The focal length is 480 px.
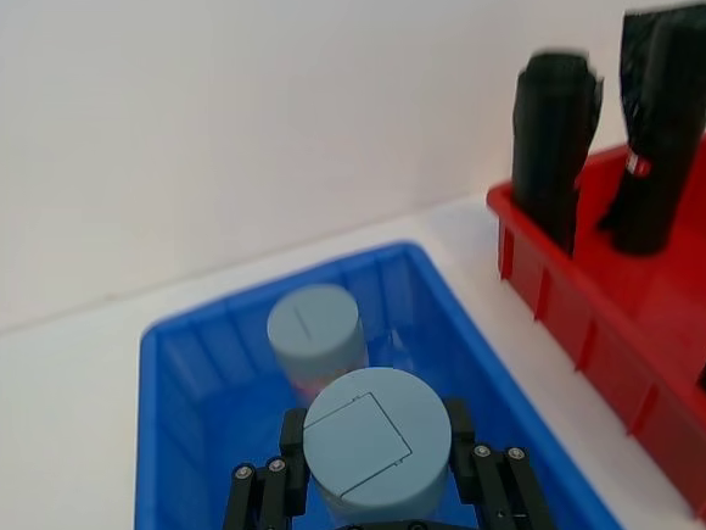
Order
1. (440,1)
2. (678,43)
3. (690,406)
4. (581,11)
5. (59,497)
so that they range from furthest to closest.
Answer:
(581,11) → (440,1) → (59,497) → (678,43) → (690,406)

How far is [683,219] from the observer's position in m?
0.374

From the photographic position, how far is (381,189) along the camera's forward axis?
0.425 metres

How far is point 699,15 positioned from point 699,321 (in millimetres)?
186

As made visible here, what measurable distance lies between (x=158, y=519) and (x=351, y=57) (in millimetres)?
308

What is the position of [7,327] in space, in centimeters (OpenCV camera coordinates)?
(-28.9, 5.2, 40.0)

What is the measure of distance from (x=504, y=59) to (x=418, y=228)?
155 mm

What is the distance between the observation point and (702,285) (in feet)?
1.088

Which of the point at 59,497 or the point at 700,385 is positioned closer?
the point at 700,385

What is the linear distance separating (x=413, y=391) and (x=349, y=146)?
259 mm

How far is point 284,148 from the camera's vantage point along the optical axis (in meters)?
0.376

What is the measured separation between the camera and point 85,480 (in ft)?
0.962

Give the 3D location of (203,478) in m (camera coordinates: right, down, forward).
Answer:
(-0.082, 0.117, 0.262)

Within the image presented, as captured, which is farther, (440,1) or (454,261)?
(454,261)

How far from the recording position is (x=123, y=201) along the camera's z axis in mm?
365

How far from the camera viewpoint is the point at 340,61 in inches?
13.72

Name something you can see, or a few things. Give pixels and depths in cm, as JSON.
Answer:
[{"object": "blue box", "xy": [178, 383], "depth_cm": 28.0}]

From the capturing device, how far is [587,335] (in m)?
0.268
